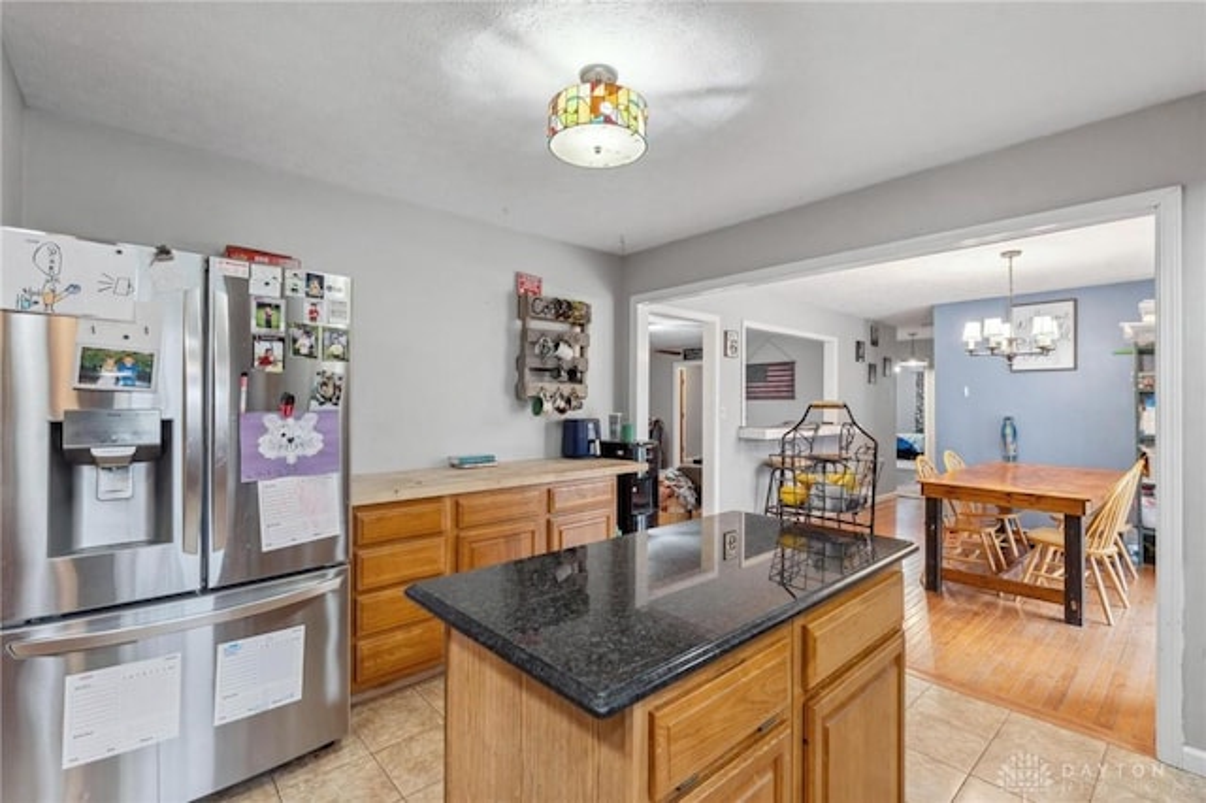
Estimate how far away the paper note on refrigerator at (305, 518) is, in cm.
193.9
